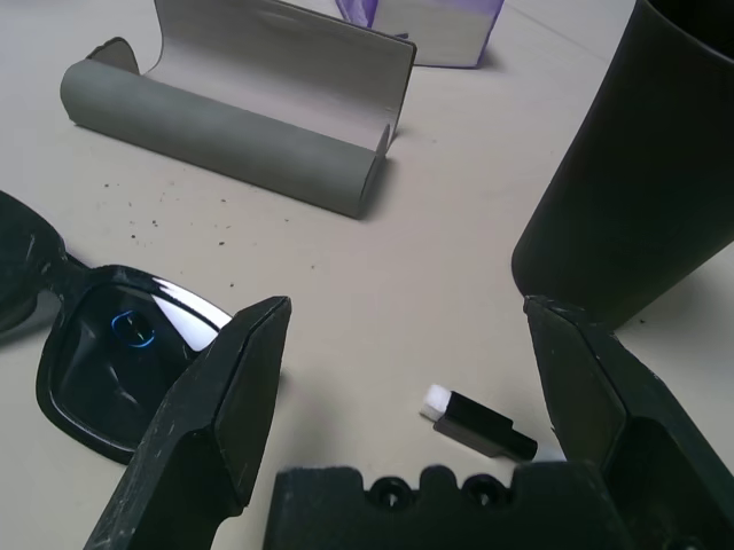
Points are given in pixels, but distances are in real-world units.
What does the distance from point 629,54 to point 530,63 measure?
0.271 metres

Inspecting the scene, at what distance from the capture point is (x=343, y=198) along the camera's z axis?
8.20 inches

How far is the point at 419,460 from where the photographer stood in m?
0.147

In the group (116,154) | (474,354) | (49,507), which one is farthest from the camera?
(116,154)

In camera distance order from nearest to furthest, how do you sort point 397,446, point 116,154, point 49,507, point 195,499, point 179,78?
point 195,499, point 49,507, point 397,446, point 116,154, point 179,78

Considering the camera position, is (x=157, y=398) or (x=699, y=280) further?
(x=699, y=280)

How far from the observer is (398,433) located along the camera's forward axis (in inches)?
5.96

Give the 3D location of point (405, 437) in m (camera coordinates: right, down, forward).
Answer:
(0.014, 0.055, 0.151)

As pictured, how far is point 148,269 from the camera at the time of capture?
0.570 ft

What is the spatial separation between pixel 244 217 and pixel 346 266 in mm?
51

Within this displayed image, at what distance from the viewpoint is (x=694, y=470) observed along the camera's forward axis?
0.218 ft

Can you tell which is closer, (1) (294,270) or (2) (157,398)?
(2) (157,398)

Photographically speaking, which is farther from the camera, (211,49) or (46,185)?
(211,49)

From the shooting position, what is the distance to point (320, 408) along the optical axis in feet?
0.498

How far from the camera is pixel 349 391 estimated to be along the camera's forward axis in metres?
0.158

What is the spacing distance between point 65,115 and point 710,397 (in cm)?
32.1

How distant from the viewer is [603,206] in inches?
6.07

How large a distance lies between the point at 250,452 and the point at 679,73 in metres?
0.140

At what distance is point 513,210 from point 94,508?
0.218m

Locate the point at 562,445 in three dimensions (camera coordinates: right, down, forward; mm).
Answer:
(44, 38, 99)

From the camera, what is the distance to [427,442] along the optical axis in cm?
15.1

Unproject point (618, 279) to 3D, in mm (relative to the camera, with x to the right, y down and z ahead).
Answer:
(95, 3, 169)
